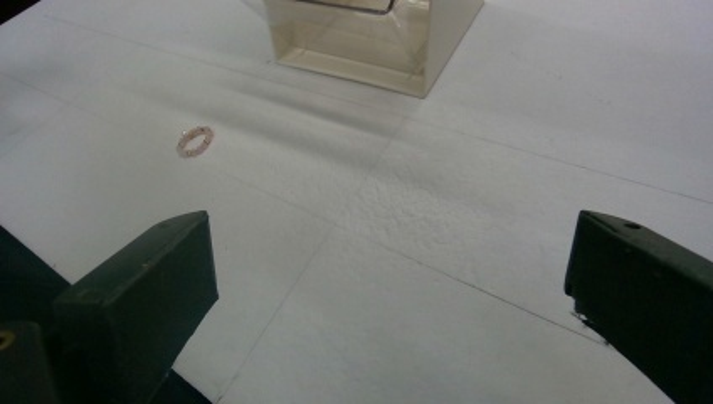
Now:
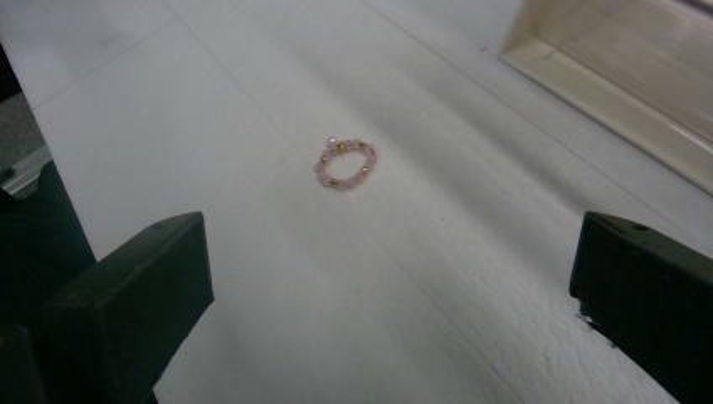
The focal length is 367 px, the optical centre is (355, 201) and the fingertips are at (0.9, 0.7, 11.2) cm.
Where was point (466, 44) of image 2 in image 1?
[259, 62]
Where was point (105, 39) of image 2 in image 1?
[11, 131]
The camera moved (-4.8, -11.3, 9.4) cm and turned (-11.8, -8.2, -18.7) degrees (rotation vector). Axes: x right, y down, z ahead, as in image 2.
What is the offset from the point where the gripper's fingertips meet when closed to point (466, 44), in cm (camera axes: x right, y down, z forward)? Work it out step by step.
Same point in image 1: (259, 62)
Lens distortion: small
Without the rotation = (259, 62) rotated by (11.8, 8.2, 18.7) degrees = (372, -46)
Shift in x = 372 - 466 = -94 px
Pixels from centre = 372 - 355 = 17 px
Depth = (focal length * move right - pixels from centre * move ahead) / shift = (367 * (-4.8) - 17 * 9.4) / (-94) = (-1761.6 - 159.8) / (-94) = -1921.4 / (-94) = 20.4 cm
Right of the camera = (x - centre x) * depth / focal length = (466 - 355) * 20.4 / 367 = 6.2 cm
Down from the camera = (y - centre y) * depth / focal length = (44 - 201) * 20.4 / 367 = -8.7 cm
Offset = (right, down, depth) - fingertips = (6.2, -8.7, 20.4) - (0.9, 0.7, 11.2) = (5.3, -9.4, 9.2) cm
Would closing now pinch that exact spot? no
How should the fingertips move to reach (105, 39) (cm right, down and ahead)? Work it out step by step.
Same point in image 1: (11, 131)
Lens distortion: small
Without the rotation = (11, 131) rotated by (11.8, 8.2, 18.7) degrees = (123, -37)
Shift in y = -37 - 39 = -76 px
Pixels from centre = -37 - 201 = -238 px
Depth = (focal length * move down - pixels from centre * move ahead) / shift = (367 * (-11.3) - (-238) * 9.4) / (-76) = (-4147.1 - (-2237.2)) / (-76) = -1909.9 / (-76) = 25.1 cm
Right of the camera ≈ -17.4 cm
Down from the camera ≈ -11.2 cm
Offset = (right, down, depth) - fingertips = (-17.4, -11.2, 25.1) - (0.9, 0.7, 11.2) = (-18.3, -11.9, 13.9) cm
Would closing now pinch that exact spot? no
